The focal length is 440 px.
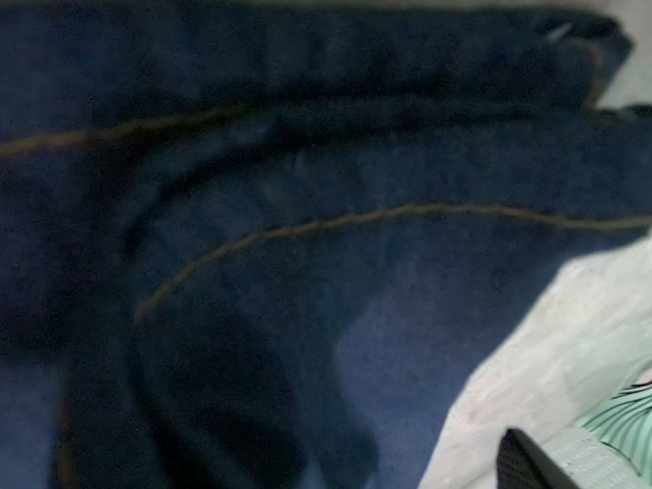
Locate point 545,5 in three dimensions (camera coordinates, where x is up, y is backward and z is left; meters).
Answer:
(0.031, -0.058, -0.031)

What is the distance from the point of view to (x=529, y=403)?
349 mm

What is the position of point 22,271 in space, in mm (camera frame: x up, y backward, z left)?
(-3, -56, 38)

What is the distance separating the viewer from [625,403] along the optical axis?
638 millimetres

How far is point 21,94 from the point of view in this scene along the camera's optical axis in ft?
0.136

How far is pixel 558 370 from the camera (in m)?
0.295

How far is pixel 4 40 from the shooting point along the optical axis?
3.8cm

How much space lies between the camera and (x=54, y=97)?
1.69 inches

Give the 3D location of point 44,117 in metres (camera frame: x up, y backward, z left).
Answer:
(0.012, -0.044, 0.028)

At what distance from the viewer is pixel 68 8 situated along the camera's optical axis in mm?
37

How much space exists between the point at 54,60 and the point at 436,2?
0.042 metres

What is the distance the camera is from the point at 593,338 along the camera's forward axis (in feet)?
0.874

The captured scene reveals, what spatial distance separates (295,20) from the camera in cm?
4.5
